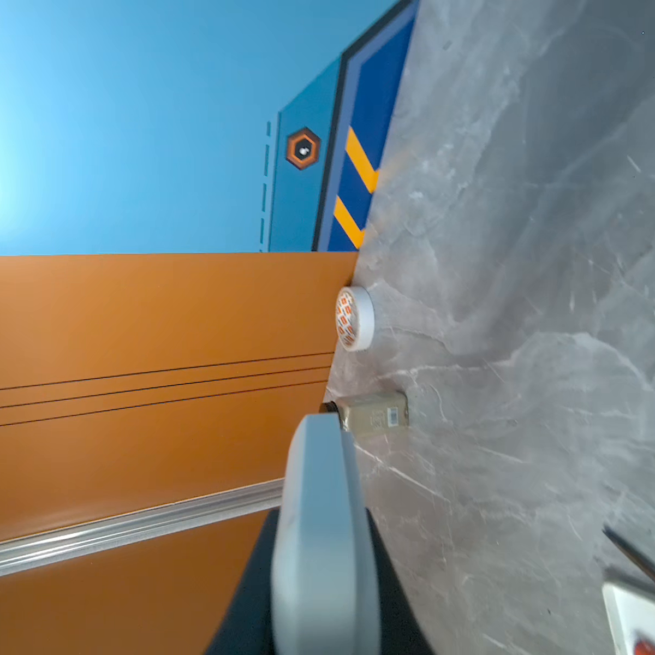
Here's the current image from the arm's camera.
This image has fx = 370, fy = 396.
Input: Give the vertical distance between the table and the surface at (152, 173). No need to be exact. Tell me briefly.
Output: It's 283 mm up.
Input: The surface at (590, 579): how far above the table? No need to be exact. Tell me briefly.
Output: Its height is 0 mm.
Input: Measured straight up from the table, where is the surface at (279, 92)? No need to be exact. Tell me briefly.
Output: It's 142 mm up.
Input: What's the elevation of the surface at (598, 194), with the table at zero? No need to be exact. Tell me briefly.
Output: It's 0 mm up.
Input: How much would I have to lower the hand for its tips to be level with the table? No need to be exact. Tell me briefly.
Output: The tips are 227 mm up.
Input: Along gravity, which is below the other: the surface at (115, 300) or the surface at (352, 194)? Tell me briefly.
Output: It's the surface at (352, 194).
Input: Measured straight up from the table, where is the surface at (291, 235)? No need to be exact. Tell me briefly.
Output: It's 110 mm up.
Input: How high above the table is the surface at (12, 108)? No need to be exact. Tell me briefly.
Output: Its height is 400 mm.
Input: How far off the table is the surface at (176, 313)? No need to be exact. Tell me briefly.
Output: It's 270 mm up.
